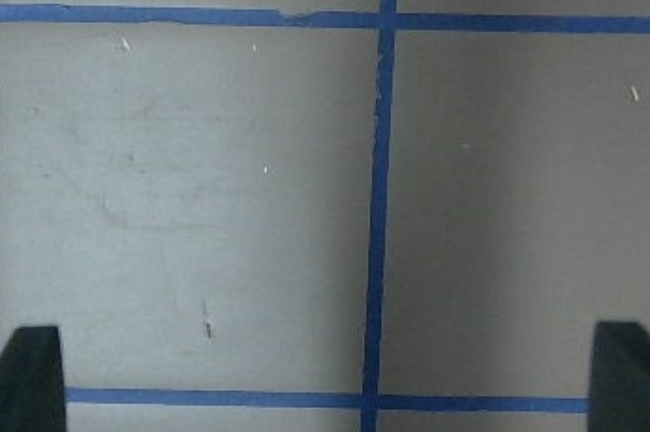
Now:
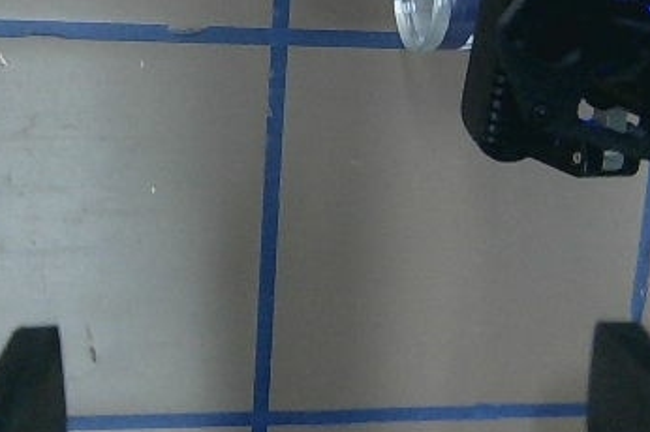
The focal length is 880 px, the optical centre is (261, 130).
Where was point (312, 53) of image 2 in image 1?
[419, 36]
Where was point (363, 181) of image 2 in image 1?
[472, 163]
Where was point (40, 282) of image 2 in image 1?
[158, 257]
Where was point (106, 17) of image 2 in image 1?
[221, 3]
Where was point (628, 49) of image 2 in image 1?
moved
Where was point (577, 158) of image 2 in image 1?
moved
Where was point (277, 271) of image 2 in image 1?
[386, 252]
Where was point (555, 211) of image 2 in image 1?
out of view
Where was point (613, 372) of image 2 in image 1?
on the gripper
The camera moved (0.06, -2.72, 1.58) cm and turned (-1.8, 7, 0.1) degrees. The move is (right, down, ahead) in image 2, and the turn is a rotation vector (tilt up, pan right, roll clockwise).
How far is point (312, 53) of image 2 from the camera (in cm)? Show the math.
Match in image 1: (419, 36)
Lens distortion: small
Corrected for the turn = (419, 36) rotated by (1.8, -7, -0.1) degrees = (310, 9)
Parallax in y = 9 - 53 = -44 px
Pixels from centre = 9 - 130 = -121 px
Depth = (focal length * move down - pixels from centre * move ahead) / parallax = (880 * (-2.72) - (-121) * 1.58) / (-44) = (-2393.6 - (-191.18)) / (-44) = -2202.42 / (-44) = 50.1 cm
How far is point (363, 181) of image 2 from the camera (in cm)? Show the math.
Match in image 1: (472, 163)
Lens distortion: small
Corrected for the turn = (472, 163) rotated by (1.8, -7, -0.1) degrees = (361, 135)
Parallax in y = 135 - 181 = -46 px
Pixels from centre = 135 - 130 = 5 px
Depth = (focal length * move down - pixels from centre * move ahead) / parallax = (880 * (-2.72) - 5 * 1.58) / (-46) = (-2393.6 - 7.9) / (-46) = -2401.5 / (-46) = 52.2 cm
